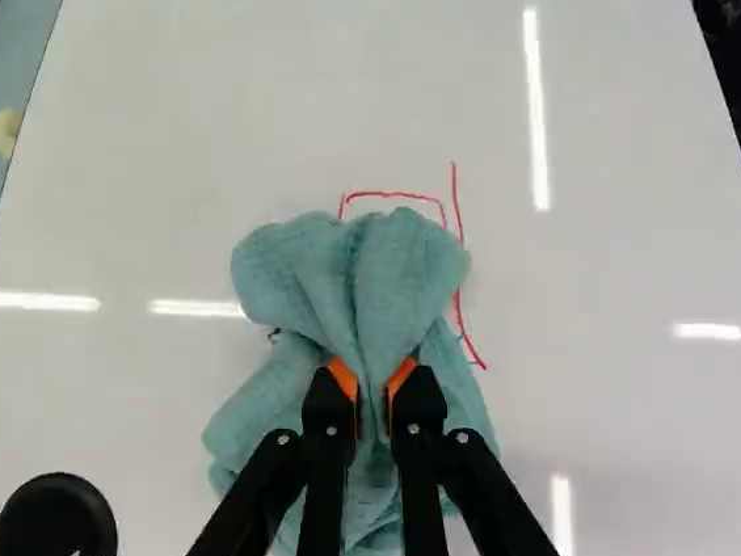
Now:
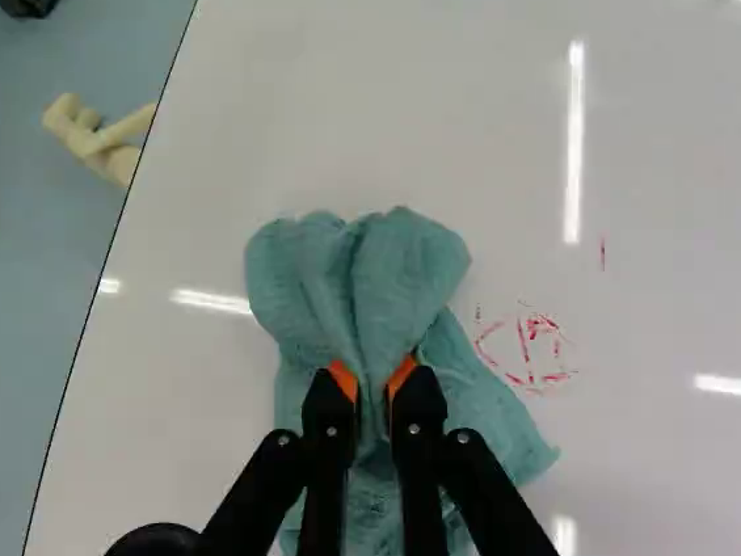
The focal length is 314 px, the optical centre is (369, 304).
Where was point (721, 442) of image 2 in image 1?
[569, 344]
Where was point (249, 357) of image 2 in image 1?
[115, 315]
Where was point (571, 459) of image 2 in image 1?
hidden
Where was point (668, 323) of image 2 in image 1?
[514, 239]
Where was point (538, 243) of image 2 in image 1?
[389, 179]
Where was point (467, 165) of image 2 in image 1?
[320, 113]
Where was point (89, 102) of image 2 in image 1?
hidden
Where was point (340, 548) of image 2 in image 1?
on the gripper
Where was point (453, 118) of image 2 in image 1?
[305, 69]
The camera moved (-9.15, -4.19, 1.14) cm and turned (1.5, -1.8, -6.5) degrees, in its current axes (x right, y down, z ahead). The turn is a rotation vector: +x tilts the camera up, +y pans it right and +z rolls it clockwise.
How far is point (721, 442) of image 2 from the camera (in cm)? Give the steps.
Same point in image 1: (569, 344)
Lens distortion: too large to triangulate
Depth ≈ 19.6 cm
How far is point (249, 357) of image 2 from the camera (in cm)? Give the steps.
Same point in image 1: (115, 315)
Lens distortion: small
Corrected for the turn = (115, 315) rotated by (-1.5, 1.8, 6.5) degrees = (131, 295)
Disparity in x = 131 - 249 = -118 px
Pixels from centre = 131 - 369 = -238 px
Depth = (focal length · move right - pixels from centre · move ahead) / disparity = (314 · (-9.15) - (-238) · 1.14) / (-118) = (-2873.1 - (-271.32)) / (-118) = -2601.78 / (-118) = 22.0 cm
